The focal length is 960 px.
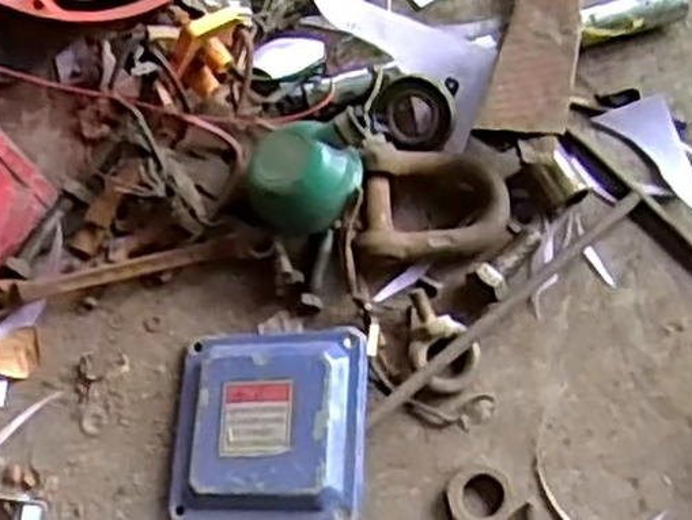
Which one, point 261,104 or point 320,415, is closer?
point 320,415

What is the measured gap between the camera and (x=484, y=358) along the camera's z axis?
574mm

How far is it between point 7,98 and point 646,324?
1.451ft

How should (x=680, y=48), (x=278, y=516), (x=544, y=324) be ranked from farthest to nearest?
1. (x=680, y=48)
2. (x=544, y=324)
3. (x=278, y=516)

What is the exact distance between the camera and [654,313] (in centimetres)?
57.5

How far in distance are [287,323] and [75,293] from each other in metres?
0.135

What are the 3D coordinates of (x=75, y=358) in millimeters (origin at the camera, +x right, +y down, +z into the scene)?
(-163, 60, 584)

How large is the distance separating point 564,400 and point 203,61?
298 millimetres

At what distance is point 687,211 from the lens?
59.2 centimetres

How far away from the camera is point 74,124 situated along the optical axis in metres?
0.649

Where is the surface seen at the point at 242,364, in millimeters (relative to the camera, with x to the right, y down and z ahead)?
(-59, 60, 553)

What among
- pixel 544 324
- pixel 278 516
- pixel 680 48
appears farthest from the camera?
pixel 680 48

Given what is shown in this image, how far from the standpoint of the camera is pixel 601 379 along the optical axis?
0.564 meters

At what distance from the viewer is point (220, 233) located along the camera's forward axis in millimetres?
591

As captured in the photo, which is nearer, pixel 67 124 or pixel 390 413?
pixel 390 413

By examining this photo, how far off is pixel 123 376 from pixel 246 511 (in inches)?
4.60

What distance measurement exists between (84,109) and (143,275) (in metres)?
0.129

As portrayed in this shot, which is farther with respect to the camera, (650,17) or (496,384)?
(650,17)

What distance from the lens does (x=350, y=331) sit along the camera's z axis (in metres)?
0.558

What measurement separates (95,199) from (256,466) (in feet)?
0.675

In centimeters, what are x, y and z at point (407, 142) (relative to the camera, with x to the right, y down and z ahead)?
(3.9, -7.4, 61.0)

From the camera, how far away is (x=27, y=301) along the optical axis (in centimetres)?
59.0

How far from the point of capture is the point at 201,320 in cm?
59.2
